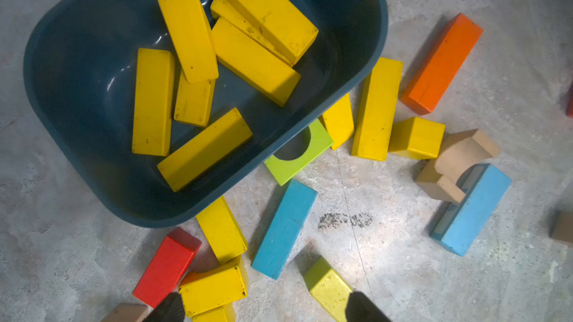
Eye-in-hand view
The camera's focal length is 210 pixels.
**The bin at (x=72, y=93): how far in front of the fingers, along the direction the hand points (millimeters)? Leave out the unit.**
121

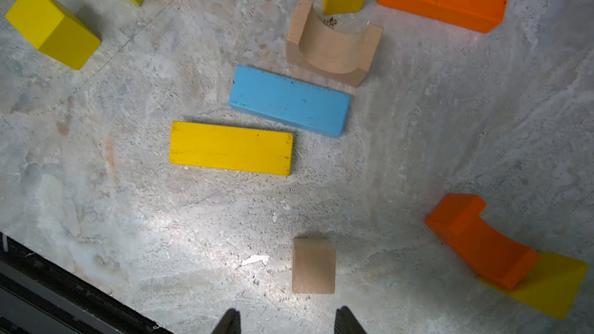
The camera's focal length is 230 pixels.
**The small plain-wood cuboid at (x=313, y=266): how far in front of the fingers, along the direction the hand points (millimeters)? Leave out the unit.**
55

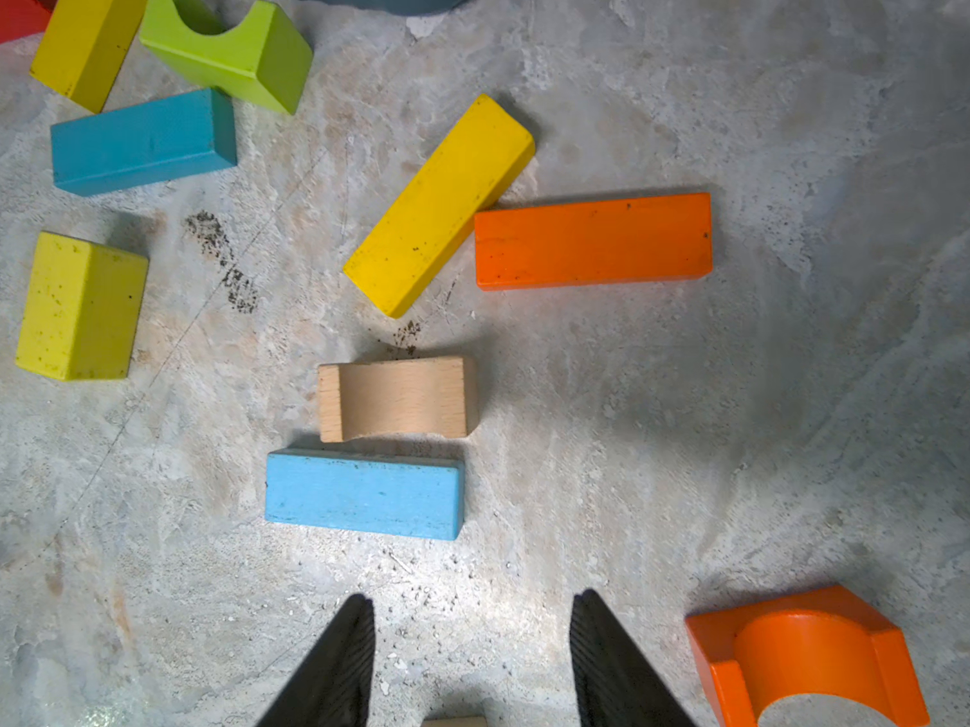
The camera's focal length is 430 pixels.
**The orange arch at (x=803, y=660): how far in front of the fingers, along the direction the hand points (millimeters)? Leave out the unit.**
36

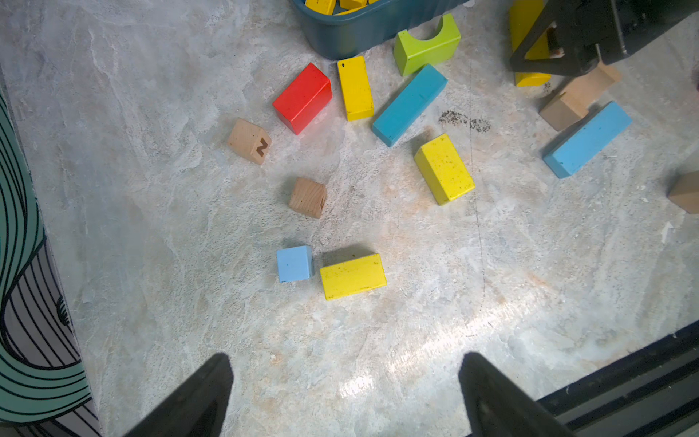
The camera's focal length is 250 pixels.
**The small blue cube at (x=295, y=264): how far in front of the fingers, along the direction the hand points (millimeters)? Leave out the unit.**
126

